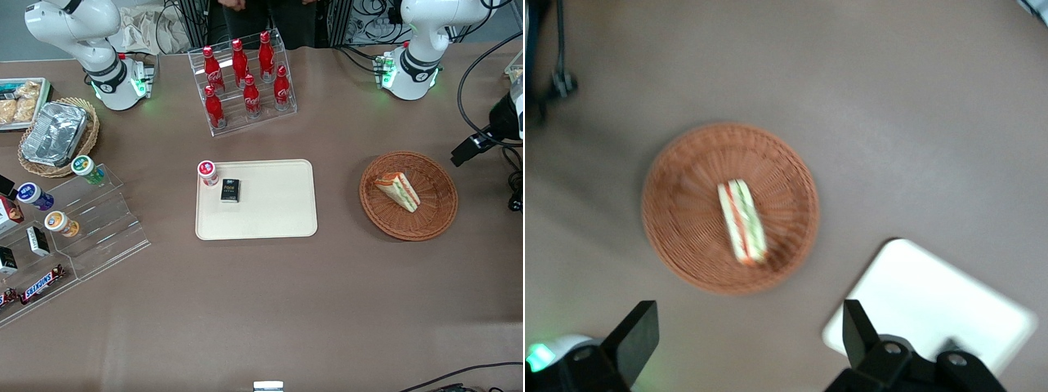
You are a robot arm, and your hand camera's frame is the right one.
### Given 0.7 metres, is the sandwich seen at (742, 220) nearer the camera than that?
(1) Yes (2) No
(1) Yes

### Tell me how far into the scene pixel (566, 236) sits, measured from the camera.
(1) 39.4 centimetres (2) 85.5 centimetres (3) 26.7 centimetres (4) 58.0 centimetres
(4) 58.0 centimetres

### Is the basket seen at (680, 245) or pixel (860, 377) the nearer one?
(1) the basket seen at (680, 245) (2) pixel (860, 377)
(2) pixel (860, 377)

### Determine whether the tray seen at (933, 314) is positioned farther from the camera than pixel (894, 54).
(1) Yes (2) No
(1) Yes

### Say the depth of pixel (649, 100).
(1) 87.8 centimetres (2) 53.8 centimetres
(2) 53.8 centimetres

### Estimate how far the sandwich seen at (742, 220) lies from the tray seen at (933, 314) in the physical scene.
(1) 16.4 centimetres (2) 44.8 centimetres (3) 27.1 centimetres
(2) 44.8 centimetres

